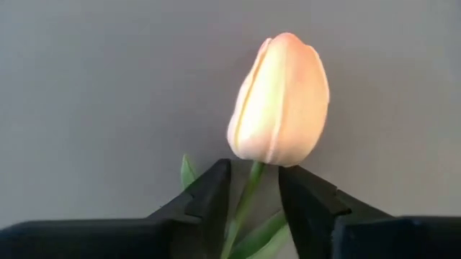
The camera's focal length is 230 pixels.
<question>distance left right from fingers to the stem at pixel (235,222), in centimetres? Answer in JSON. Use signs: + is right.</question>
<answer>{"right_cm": -1.0}</answer>
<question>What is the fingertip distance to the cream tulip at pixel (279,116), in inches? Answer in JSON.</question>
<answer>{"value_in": 1.6}</answer>
